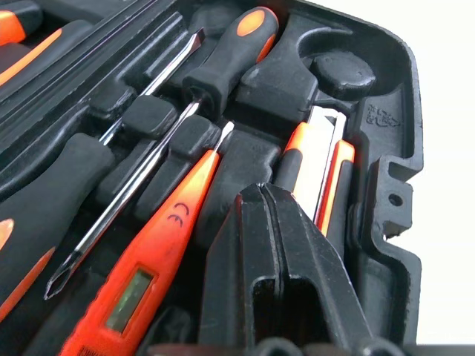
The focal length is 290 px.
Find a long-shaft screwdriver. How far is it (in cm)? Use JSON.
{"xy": [44, 222], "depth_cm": 9.1}
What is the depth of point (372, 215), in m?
0.100
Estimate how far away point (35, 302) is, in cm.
9.0
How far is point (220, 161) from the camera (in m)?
0.116
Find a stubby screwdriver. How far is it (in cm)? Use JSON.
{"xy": [231, 58], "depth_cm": 14.1}
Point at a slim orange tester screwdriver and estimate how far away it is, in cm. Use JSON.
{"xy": [148, 274], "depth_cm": 8.8}
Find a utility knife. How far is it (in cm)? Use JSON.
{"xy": [320, 173], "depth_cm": 11.8}
